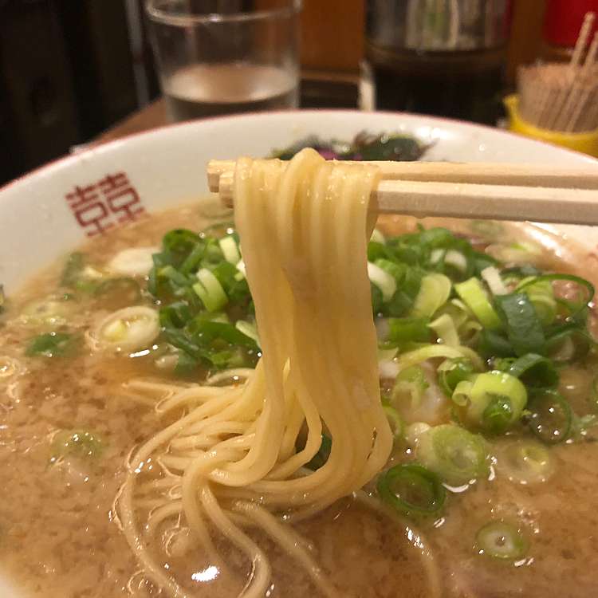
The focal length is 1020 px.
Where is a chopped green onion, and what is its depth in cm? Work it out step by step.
Location: (438, 353)
Endpoints: (399, 356), (477, 355)
Size in pixels = √((477 - 399)² + (356 - 355)²) = 78 px
Real size ≈ 2.1 cm
Distance = focal length × real size / size in pixels = 1020 × 2.1 / 78 = 27.5 cm
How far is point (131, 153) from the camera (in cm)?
34.8
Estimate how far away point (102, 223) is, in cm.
33.8
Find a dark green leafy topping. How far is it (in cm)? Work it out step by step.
Location: (360, 147)
Endpoints: (273, 154), (426, 147)
Size in pixels = √((426 - 273)² + (154 - 147)²) = 153 px
Real size ≈ 5.4 cm
Distance = focal length × real size / size in pixels = 1020 × 5.4 / 153 = 36.0 cm
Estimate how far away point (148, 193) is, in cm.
35.1
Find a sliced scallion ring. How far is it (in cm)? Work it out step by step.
Location: (453, 454)
Endpoints: (418, 439), (487, 468)
Size in pixels = √((487 - 418)² + (468 - 439)²) = 75 px
Real size ≈ 1.8 cm
Distance = focal length × real size / size in pixels = 1020 × 1.8 / 75 = 24.5 cm
